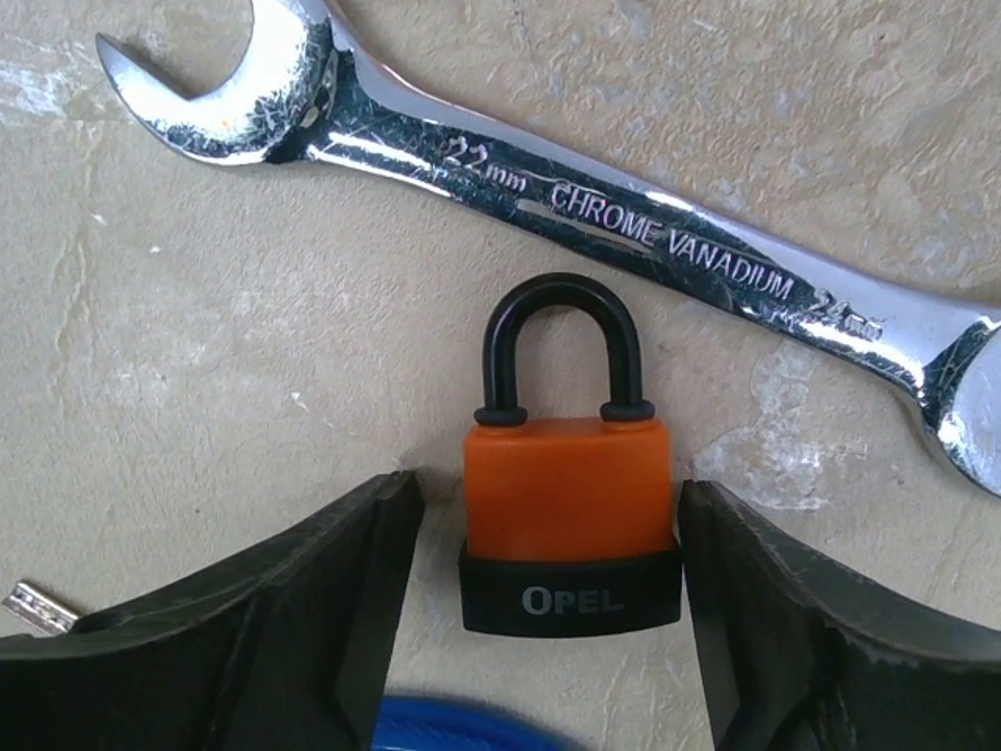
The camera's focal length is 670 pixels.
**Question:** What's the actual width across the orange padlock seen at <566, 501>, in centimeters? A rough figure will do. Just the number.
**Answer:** 4

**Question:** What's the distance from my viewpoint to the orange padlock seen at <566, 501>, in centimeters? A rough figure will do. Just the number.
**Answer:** 13

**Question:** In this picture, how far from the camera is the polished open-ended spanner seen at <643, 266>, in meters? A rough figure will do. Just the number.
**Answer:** 0.14

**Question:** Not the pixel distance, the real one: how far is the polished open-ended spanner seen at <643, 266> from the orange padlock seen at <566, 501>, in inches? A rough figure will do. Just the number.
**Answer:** 2

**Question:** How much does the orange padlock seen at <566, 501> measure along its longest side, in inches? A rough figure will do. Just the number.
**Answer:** 3

